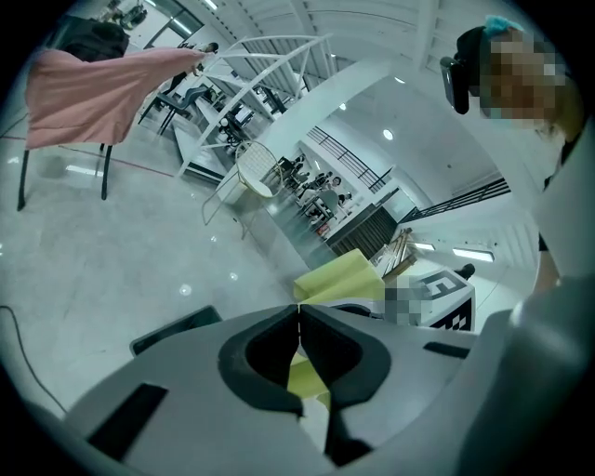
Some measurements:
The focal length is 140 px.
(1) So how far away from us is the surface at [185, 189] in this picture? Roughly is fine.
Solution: 1.0 m.
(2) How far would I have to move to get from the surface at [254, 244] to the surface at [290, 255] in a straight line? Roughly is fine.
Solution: 0.4 m.
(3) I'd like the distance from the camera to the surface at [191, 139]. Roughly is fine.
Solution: 1.3 m.
